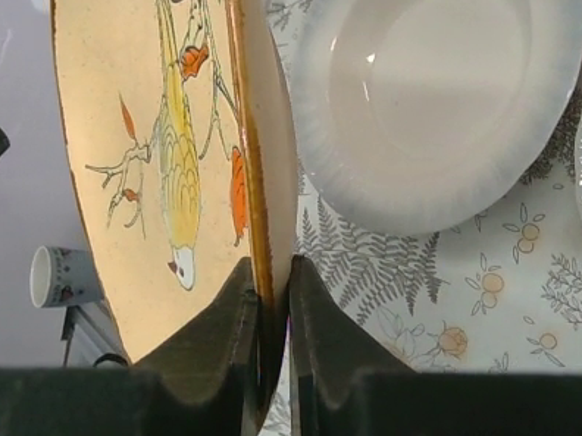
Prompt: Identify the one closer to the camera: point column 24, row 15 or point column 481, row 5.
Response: point column 481, row 5

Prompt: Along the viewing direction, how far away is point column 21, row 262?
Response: 72.3 cm

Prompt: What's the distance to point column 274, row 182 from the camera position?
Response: 11.4 cm

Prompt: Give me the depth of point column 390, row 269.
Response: 38.8 cm

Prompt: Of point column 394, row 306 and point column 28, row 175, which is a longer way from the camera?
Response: point column 28, row 175

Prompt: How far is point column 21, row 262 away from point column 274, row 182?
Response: 69.9 cm

